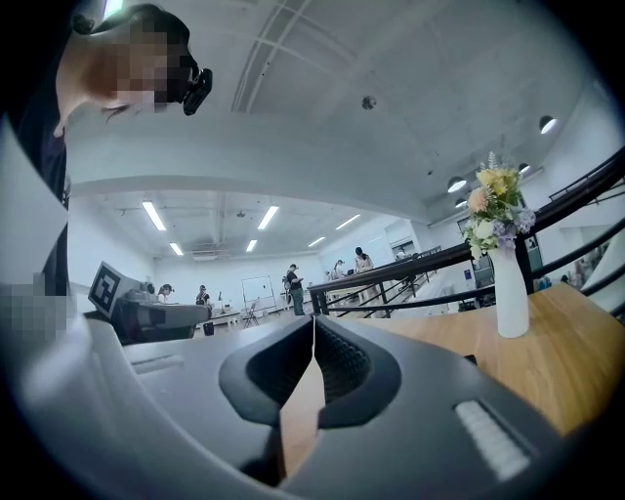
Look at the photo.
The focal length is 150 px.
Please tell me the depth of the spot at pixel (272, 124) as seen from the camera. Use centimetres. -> Roughly 183 cm from the viewpoint.
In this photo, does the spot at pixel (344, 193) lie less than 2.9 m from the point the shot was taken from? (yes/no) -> Yes.
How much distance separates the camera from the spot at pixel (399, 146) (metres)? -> That's 2.70 m.
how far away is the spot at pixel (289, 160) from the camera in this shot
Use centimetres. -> 181 cm from the camera.
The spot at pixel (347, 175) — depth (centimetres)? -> 241 cm.
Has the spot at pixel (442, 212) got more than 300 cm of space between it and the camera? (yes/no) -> Yes.
